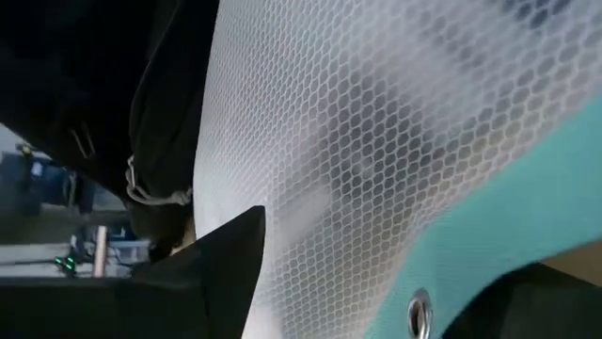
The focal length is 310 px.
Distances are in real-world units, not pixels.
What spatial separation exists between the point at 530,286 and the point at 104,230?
3.495m

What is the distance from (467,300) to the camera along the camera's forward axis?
0.067 m

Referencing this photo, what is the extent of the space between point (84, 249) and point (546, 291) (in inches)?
149.17

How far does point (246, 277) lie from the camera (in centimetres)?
8.2

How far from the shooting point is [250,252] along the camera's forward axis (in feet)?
0.280

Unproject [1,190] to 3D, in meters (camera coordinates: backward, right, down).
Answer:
(-2.689, -2.698, 0.164)

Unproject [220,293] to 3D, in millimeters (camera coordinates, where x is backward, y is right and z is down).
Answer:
(-65, -18, 26)

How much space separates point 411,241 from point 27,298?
0.282 ft

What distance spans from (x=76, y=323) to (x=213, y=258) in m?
0.033

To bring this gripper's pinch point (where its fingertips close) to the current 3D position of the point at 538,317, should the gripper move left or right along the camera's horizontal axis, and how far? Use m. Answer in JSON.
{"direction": "right", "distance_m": 0.029}

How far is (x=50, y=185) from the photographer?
2898 millimetres

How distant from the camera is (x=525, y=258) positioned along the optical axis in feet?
0.216

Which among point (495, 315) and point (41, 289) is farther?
point (495, 315)

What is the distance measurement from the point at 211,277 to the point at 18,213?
3.756 m

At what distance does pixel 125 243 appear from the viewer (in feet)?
9.835

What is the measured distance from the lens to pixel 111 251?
294.9 centimetres

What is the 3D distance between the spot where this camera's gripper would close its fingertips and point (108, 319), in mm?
81

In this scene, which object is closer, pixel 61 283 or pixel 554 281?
pixel 61 283

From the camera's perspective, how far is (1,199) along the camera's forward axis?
8.819 feet

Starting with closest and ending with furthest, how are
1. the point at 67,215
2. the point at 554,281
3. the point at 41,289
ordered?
the point at 41,289, the point at 554,281, the point at 67,215

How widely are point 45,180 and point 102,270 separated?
103.3 cm

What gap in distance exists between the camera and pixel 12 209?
2732 mm

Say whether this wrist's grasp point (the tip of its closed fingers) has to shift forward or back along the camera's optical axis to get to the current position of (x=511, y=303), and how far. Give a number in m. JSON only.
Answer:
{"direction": "back", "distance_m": 0.054}

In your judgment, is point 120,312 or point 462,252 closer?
point 120,312

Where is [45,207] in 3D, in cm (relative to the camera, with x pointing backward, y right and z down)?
(-287.2, -246.6, 33.7)

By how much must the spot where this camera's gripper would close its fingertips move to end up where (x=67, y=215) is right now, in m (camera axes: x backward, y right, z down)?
(-2.861, -2.346, 0.403)

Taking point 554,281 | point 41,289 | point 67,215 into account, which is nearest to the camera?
point 41,289
